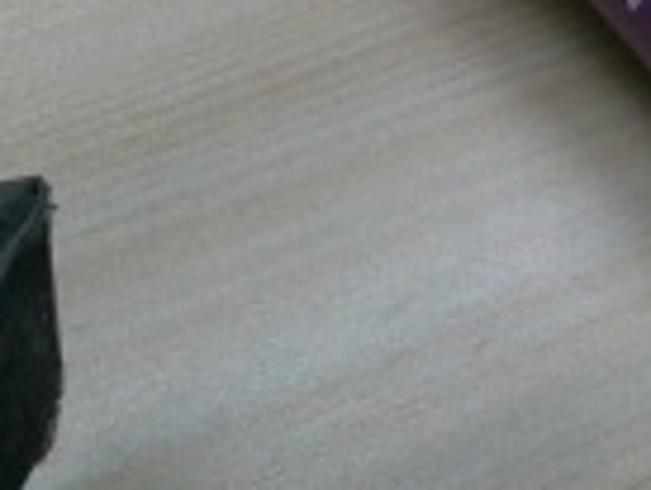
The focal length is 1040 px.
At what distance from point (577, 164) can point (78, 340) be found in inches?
2.84

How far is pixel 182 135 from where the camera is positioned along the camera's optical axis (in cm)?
14.6

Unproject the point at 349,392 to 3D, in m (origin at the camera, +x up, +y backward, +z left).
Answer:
(-0.018, -0.131, -0.003)

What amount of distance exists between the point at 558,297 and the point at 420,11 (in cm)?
5.0

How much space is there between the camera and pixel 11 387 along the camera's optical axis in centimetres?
8.8

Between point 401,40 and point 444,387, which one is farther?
point 401,40

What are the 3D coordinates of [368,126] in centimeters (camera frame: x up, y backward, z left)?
(1.7, -14.8, -0.6)

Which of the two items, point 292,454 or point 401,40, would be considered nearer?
point 292,454

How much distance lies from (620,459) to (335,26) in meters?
0.074

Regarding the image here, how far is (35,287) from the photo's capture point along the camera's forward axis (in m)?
0.092

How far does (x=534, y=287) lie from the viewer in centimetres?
13.7

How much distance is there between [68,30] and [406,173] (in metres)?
0.055

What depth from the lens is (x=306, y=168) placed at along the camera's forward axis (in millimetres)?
144

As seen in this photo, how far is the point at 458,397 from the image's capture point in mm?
131

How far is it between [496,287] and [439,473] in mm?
26

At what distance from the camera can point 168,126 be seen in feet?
0.482

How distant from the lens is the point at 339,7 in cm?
15.6

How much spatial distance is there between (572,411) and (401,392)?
0.071ft

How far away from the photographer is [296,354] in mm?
133

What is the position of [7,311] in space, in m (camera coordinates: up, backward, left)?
(-0.005, -0.084, 0.026)
